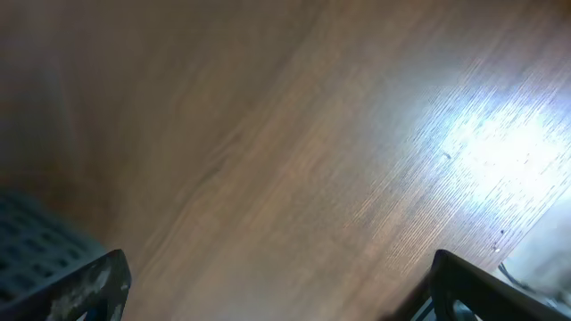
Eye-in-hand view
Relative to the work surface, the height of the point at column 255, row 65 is 0 centimeters.
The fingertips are 28 centimeters off the work surface.
